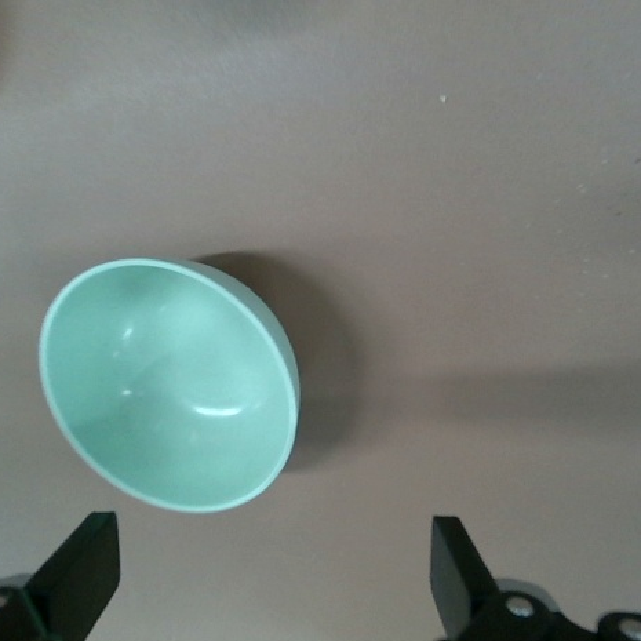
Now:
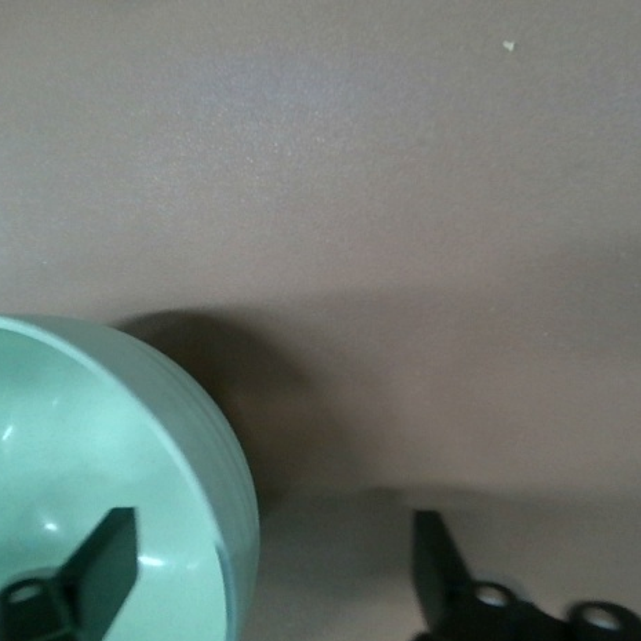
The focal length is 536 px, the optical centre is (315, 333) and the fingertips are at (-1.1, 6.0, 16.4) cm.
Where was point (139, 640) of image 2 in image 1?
[219, 458]
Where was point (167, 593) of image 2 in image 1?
[240, 425]
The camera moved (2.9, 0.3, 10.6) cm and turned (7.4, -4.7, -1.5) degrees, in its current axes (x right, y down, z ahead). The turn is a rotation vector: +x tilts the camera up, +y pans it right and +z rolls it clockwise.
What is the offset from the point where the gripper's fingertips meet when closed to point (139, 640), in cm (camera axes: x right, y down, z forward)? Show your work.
Match in image 1: (219, 458)
Lens distortion: small
With the camera's turn undone = (219, 458) rotated by (-7.4, 4.7, 1.5) degrees = (257, 530)
Shift in x = 257 − 139 = 118 px
Pixels from centre = 257 − 315 = -58 px
Depth = (focal length × move right − pixels from centre × move ahead) ÷ shift = (536 × 2.9 − (-58) × 10.6) ÷ 118 = (1554.4 − (-614.8)) ÷ 118 = 2169.2 ÷ 118 = 18.4 cm
Right of the camera ≈ -6.1 cm
Down from the camera ≈ 10.7 cm
From the fingertips = (right, down, depth) − fingertips = (-6.1, 10.7, 18.4) − (-1.1, 6.0, 16.4) = (-5.0, 4.7, 2.0) cm
Between the fingers? no
